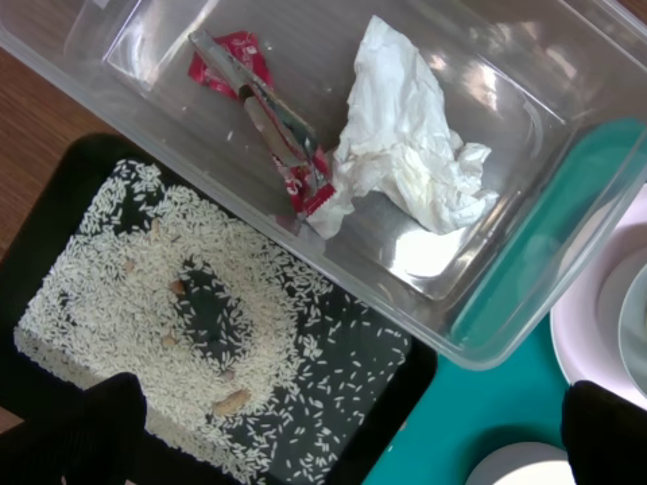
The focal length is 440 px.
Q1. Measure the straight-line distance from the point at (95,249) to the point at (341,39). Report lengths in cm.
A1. 22.7

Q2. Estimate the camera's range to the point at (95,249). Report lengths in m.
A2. 0.322

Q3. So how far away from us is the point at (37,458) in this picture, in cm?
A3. 6.7

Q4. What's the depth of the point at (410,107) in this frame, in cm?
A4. 25.4

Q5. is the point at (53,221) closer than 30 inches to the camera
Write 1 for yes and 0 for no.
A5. 1

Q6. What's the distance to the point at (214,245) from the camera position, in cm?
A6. 31.7

